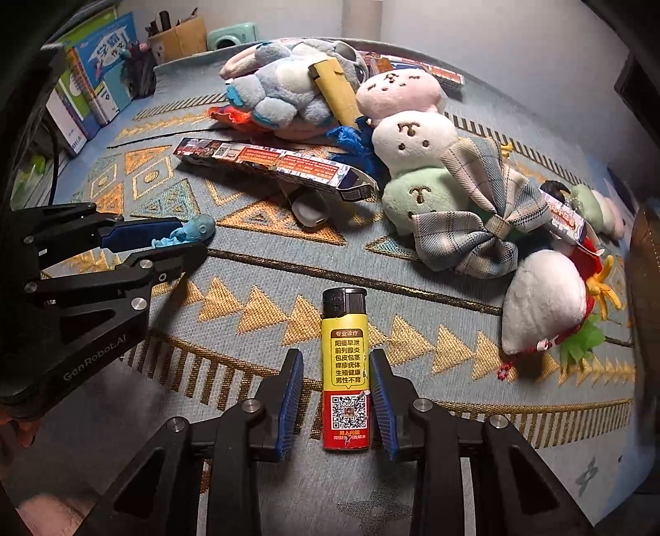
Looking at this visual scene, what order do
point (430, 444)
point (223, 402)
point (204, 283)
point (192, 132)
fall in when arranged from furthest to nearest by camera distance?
point (192, 132)
point (204, 283)
point (223, 402)
point (430, 444)

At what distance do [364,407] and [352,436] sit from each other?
1.6 cm

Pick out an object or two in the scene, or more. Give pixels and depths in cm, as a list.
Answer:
- figurine [190, 233]: 14.0 cm
- plaid fabric bow [495, 225]: 10.5 cm
- yellow lighter [345, 371]: 11.1 cm

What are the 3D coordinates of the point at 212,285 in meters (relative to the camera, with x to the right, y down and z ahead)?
(-0.070, -0.002, 0.141)

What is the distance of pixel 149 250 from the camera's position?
0.376ft

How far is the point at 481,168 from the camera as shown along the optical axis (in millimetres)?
99

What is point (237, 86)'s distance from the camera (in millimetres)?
118

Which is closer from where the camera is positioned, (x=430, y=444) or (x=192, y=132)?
(x=430, y=444)

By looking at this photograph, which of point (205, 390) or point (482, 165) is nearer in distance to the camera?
point (482, 165)

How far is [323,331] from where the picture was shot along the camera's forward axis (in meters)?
0.120

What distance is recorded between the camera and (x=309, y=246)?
0.148 m

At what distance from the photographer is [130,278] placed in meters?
0.092

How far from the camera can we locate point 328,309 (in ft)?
0.396

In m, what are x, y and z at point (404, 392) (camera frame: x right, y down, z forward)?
(0.027, 0.039, 0.087)

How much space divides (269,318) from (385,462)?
0.099m

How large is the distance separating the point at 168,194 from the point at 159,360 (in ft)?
0.433

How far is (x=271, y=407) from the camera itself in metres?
0.079

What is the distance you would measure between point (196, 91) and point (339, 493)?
0.440 m
